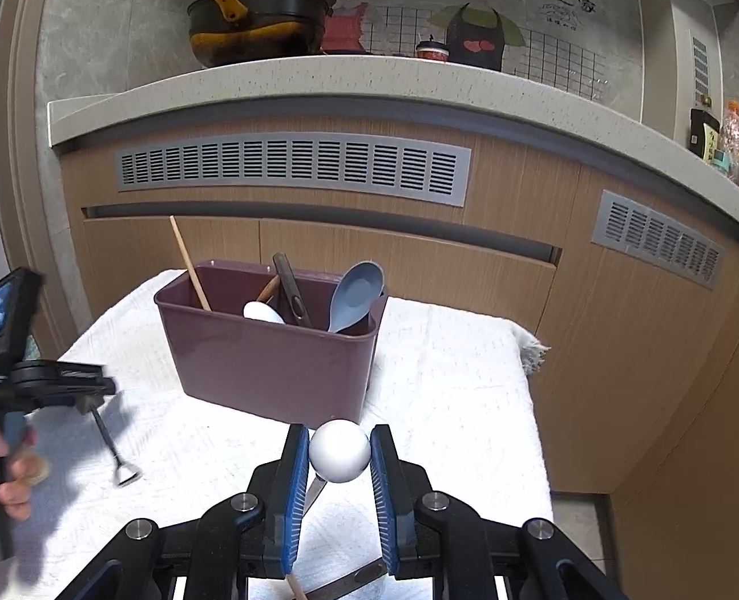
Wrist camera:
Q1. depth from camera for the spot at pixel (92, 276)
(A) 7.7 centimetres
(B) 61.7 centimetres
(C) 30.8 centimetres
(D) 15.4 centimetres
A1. (B)

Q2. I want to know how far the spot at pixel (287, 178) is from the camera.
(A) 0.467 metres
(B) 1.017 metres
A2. (A)

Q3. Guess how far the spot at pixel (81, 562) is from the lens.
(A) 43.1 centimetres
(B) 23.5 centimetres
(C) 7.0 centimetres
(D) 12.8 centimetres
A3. (D)

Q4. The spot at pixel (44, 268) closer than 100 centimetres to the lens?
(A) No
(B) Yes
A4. (B)

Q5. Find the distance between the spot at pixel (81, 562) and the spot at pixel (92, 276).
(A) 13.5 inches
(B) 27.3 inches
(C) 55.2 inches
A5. (B)

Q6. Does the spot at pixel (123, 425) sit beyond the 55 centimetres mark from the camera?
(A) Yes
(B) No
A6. (B)

